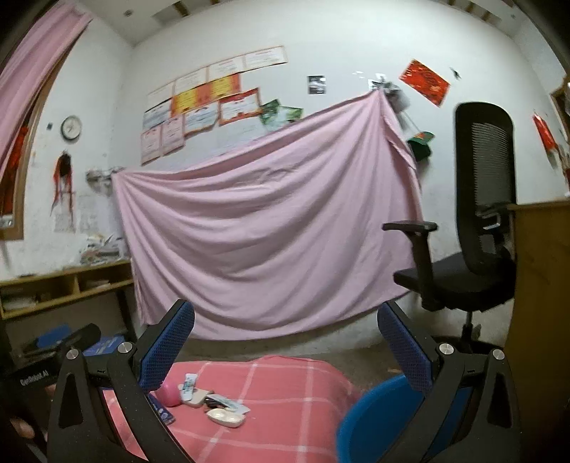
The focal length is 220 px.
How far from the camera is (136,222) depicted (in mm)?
1152

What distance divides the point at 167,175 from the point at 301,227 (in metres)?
0.852

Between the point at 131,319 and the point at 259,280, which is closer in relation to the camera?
the point at 259,280

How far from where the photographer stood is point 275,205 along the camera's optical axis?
106.2 cm

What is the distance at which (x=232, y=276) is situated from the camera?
3.613ft

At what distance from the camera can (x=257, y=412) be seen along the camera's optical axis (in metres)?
0.227

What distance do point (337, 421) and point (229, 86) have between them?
158.5 centimetres

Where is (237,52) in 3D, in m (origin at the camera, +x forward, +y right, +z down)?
(1.116, -0.319, -1.321)

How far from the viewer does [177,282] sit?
110.7 cm

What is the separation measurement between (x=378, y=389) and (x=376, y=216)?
0.884 meters

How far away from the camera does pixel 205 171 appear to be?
3.628ft

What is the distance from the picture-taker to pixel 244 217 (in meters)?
1.083

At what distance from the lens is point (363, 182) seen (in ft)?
3.311

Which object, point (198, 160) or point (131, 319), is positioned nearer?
point (198, 160)

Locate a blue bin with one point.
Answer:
(378, 420)

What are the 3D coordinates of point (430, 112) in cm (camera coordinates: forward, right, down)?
(93.7, 89.8, -76.0)

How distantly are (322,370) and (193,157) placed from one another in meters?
1.256
